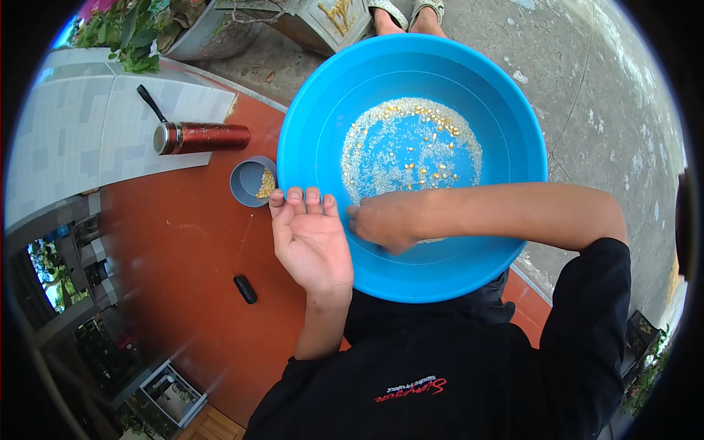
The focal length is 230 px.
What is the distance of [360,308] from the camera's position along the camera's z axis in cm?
41.3

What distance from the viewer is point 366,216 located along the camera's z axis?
0.31m

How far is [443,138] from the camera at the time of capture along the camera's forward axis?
1.196 ft

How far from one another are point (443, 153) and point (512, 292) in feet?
1.49

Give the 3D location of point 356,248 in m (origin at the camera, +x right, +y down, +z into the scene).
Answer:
(0.011, 0.037, 0.356)

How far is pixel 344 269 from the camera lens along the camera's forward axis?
0.867 ft

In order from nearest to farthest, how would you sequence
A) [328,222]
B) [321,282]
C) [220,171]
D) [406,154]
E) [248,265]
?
[321,282]
[328,222]
[406,154]
[220,171]
[248,265]

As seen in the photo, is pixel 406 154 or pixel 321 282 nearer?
pixel 321 282

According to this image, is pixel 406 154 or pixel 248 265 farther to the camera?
pixel 248 265

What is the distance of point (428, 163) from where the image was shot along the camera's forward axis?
1.245 ft

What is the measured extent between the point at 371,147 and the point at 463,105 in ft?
0.62

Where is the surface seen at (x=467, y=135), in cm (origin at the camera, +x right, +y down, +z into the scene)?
(21.8, -16.5, 35.2)

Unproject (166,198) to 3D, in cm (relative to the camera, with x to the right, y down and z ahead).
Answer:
(-81.6, -11.8, 75.6)

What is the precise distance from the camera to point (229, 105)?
0.54 metres

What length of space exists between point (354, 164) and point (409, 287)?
24.4 centimetres

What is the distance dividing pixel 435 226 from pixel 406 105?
0.26 metres

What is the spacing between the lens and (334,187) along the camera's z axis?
399 millimetres

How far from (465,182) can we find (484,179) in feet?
0.13

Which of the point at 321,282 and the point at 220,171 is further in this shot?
the point at 220,171

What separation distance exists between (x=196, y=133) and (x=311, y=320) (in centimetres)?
43.8

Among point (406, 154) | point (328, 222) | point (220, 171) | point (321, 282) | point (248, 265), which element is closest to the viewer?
point (321, 282)

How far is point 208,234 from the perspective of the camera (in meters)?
0.71

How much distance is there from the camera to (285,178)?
0.31 meters
